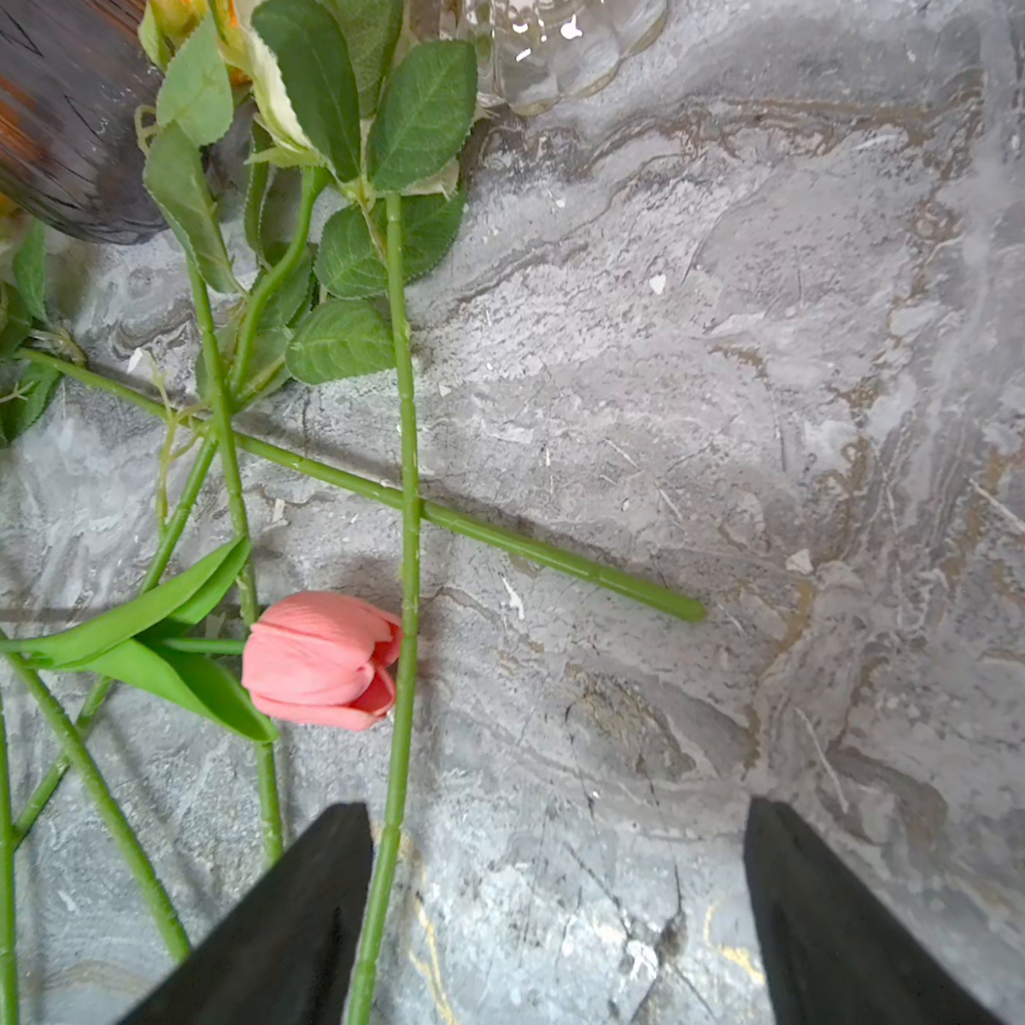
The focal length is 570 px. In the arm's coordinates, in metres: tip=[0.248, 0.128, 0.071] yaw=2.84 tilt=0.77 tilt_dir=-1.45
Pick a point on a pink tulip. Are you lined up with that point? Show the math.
Pink tulip: pixel (321, 662)
Going straight down, the gripper lands at: (654, 762)
Error right in the image ≈ -0.086 m
Error up in the image ≈ 0.024 m
Image right, in the arm's axes = (cos(yaw), sin(yaw)) = (cos(2.84), sin(2.84)) = (-0.955, 0.297)
Image up, in the arm's axes = (-sin(yaw), cos(yaw)) = (-0.297, -0.955)
Move = error right × image right + error up × image up = -0.086 × (-0.955, 0.297) + 0.024 × (-0.297, -0.955) = (0.075, -0.048) m
New position = tip + move = (0.248, 0.128) + (0.075, -0.048) = (0.323, 0.080) m
Distance to move = √(0.075² + (-0.048)²) = 0.089 m
Lined up (within 0.02 m)? 0.089 ≥ 0.02, so no
